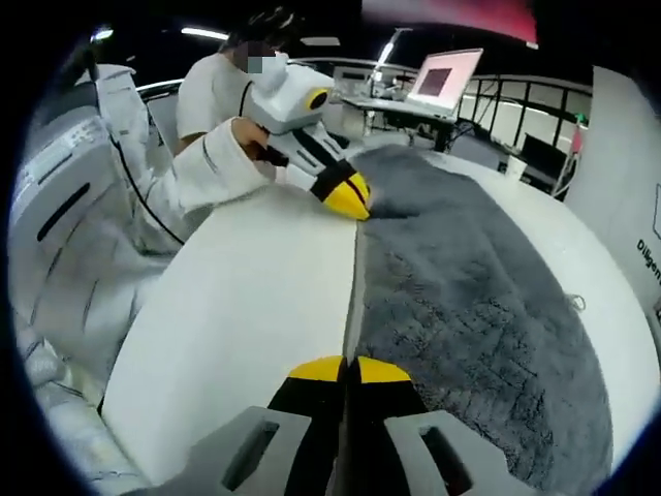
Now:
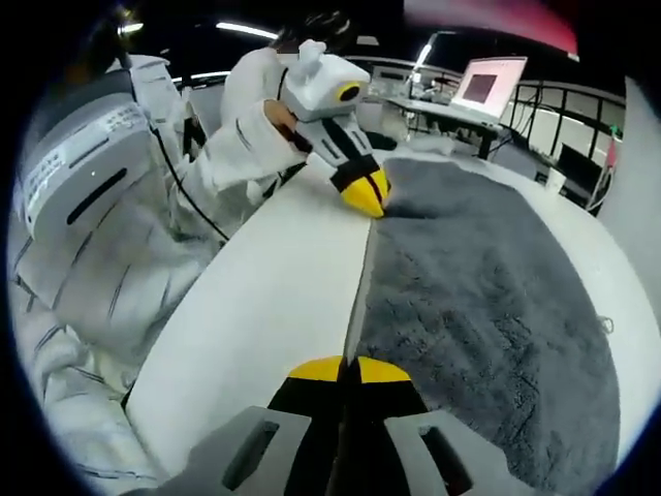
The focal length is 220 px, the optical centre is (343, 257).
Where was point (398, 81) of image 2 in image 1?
[359, 80]
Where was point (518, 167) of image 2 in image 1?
[481, 159]
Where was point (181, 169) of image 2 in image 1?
[143, 185]
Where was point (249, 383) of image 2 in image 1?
[204, 379]
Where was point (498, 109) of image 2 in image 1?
[452, 101]
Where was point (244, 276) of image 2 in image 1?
[197, 280]
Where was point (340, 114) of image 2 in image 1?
moved
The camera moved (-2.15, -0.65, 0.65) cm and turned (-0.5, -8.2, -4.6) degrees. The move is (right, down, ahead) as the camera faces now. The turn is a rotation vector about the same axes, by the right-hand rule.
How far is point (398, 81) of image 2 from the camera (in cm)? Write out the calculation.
In image 1: (359, 80)
Lens distortion: too large to triangulate
Depth ≈ 444.5 cm
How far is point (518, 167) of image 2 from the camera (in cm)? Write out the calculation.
In image 1: (481, 159)
Lens distortion: too large to triangulate
Depth ≈ 161.2 cm
